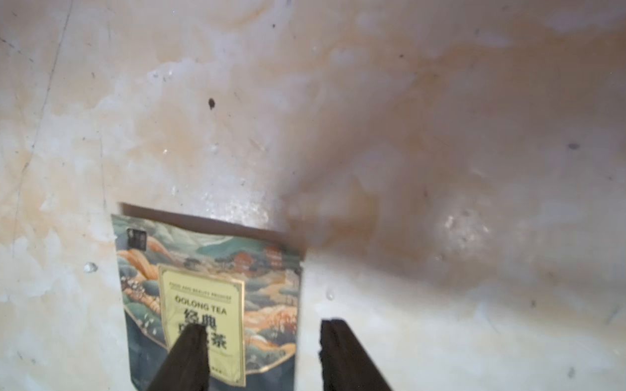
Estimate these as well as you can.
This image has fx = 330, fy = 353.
Measured from the camera, pixel (x=300, y=213) is 121 mm away.
Pixel (x=87, y=19) sits 109 mm from the camera.
Seen from the camera, pixel (x=236, y=334) lies at a depth of 139 mm.
From where the picture was taken, pixel (x=191, y=69) is about 110 mm away.
The vector from pixel (x=338, y=179) to pixel (x=236, y=334) has a length of 74 mm.
The scene depth at pixel (x=338, y=179) is 115 mm.
